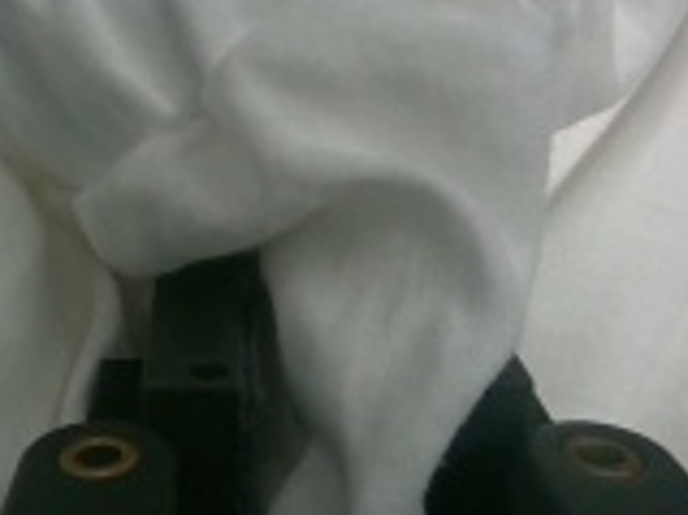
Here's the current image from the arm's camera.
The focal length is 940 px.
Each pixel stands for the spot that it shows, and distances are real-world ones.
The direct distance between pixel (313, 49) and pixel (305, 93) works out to 0.005 metres.
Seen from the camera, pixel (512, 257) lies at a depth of 0.091 metres.
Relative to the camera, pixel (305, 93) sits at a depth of 0.095 metres.
